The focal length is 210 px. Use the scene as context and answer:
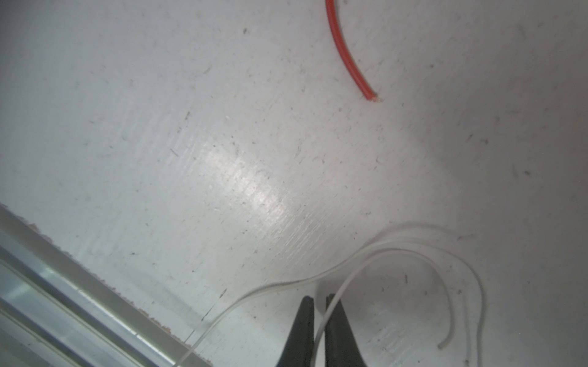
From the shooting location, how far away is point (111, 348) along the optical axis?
0.114m

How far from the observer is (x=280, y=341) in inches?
4.14

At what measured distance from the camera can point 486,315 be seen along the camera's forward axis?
92 mm

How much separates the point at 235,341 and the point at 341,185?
0.095 meters

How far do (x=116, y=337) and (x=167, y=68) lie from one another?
135mm

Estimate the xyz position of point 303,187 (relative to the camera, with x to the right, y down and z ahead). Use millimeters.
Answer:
(-3, -1, 93)

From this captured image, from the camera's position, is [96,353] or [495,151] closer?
[495,151]

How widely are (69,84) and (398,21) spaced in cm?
14.9

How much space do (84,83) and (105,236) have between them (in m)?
0.070

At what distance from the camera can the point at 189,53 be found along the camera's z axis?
8.9 centimetres

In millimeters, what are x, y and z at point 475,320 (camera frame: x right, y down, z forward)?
(74, 55, 93)

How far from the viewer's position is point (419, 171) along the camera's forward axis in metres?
0.087

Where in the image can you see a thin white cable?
[353,275]

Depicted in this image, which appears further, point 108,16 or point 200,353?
point 200,353

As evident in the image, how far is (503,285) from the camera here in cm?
9.0

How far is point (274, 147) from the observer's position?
9.2 cm

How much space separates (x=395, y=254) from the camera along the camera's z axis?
0.307 feet
